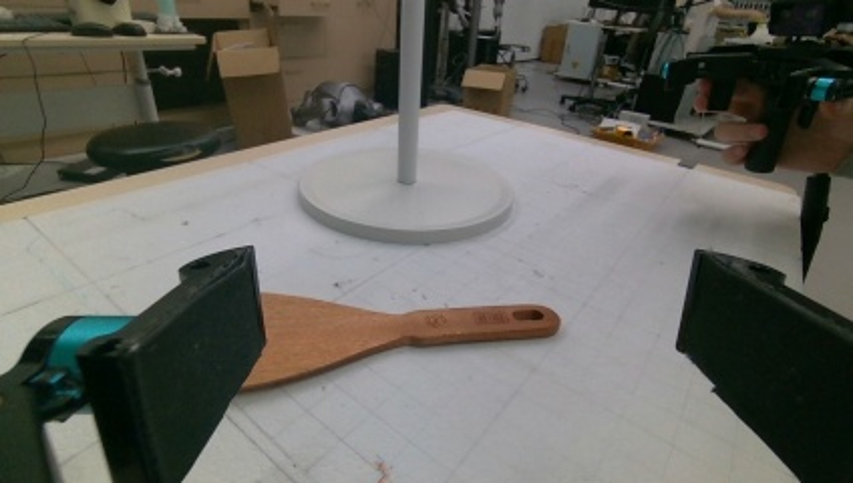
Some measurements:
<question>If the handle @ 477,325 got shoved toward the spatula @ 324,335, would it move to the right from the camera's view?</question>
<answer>no</answer>
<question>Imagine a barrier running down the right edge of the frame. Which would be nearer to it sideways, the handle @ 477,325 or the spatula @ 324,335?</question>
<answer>the handle</answer>
